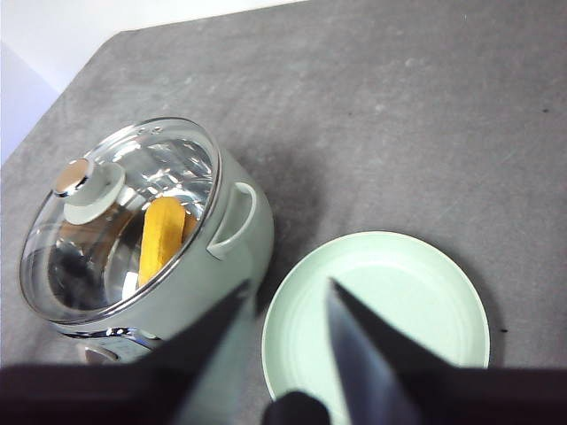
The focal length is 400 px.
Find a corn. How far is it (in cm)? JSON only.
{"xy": [164, 220], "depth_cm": 44.8}
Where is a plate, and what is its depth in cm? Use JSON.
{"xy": [396, 274], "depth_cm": 38.7}
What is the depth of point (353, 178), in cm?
47.9
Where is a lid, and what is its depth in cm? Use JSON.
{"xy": [80, 266], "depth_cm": 44.7}
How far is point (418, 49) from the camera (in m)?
0.552
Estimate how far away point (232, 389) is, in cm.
10.2
